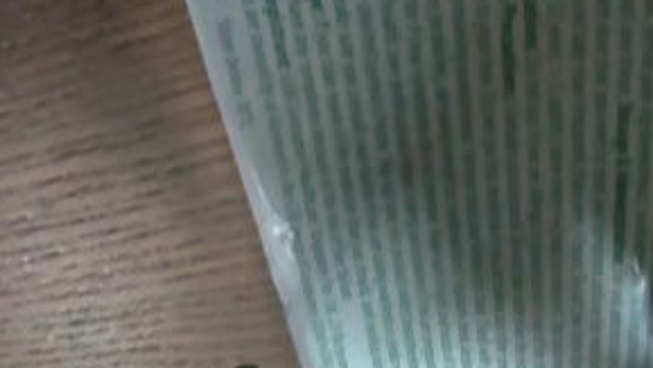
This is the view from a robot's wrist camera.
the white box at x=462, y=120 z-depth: 7.2 cm
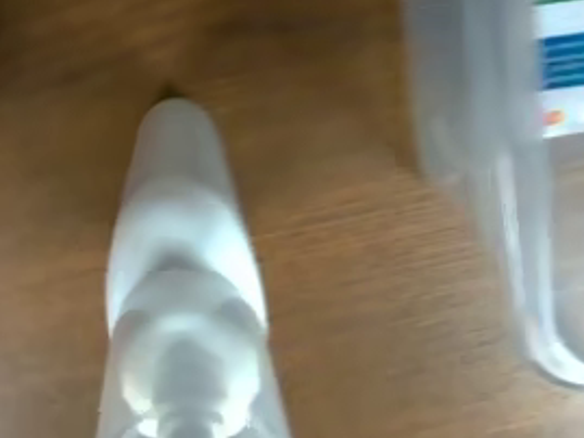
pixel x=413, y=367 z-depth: 26.6 cm
